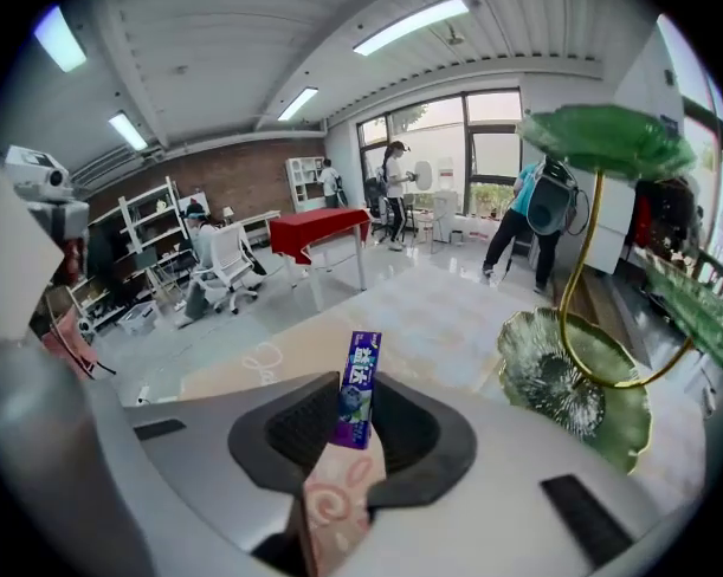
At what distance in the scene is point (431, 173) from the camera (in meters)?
2.92

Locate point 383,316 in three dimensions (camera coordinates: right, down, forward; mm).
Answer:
(40, 49, 314)

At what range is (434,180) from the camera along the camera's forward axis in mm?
3055

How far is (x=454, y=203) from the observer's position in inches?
100.65

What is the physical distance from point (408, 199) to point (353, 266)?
1.73m

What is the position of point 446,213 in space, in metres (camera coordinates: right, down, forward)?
(1.368, -1.203, 2.601)

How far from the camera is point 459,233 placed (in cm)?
267.6

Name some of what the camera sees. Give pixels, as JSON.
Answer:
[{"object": "upright purple gum pack", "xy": [360, 391]}]

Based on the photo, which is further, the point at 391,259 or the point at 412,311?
the point at 391,259

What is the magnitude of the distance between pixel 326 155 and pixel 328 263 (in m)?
4.04

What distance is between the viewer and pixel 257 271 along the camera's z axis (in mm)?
2056

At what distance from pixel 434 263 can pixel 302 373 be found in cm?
231.1

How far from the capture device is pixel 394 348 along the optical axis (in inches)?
9.94

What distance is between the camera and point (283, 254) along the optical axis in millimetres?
1846

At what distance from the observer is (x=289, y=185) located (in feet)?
13.33

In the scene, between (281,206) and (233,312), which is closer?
(233,312)

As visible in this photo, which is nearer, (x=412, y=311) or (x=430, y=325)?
(x=430, y=325)

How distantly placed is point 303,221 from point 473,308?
1196mm
